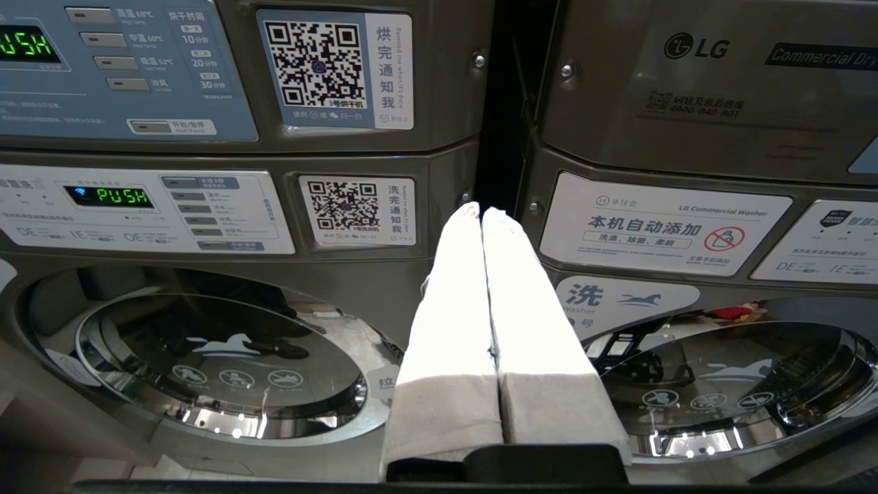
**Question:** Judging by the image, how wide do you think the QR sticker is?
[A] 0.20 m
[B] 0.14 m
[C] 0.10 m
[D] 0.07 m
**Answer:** C

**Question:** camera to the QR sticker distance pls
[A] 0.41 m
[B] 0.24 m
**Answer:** A

